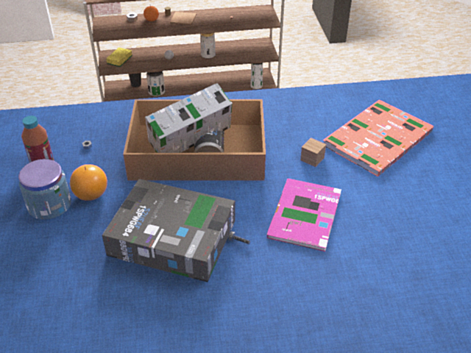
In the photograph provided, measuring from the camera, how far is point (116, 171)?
1318 millimetres

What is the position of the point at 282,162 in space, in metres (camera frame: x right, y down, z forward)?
(0.107, -0.031, 1.340)

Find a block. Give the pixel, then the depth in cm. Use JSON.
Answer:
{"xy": [313, 152], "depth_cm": 130.7}

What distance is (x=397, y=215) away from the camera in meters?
1.217

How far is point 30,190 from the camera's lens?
1.154 metres

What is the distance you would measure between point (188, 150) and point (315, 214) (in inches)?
13.55

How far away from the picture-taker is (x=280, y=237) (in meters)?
1.160

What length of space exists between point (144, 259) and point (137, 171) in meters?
0.243

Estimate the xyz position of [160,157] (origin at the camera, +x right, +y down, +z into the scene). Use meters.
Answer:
(-0.158, -0.041, 1.251)

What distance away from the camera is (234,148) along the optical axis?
1.374 m

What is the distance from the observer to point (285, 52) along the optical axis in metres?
3.514

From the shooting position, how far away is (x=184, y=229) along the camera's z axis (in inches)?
43.69

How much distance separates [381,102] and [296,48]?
2.148 m

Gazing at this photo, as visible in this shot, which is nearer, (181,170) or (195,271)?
(195,271)

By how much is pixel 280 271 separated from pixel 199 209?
0.643 feet

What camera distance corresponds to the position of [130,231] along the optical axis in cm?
110.6

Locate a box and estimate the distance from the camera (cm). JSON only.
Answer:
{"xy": [171, 229], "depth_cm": 110.8}

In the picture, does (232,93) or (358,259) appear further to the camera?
(232,93)

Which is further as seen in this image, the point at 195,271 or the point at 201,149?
the point at 201,149
